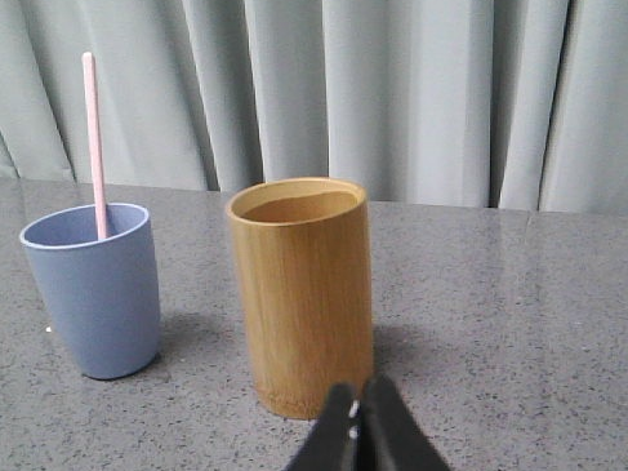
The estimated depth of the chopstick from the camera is 0.441 m.
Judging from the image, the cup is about 0.120 m long.
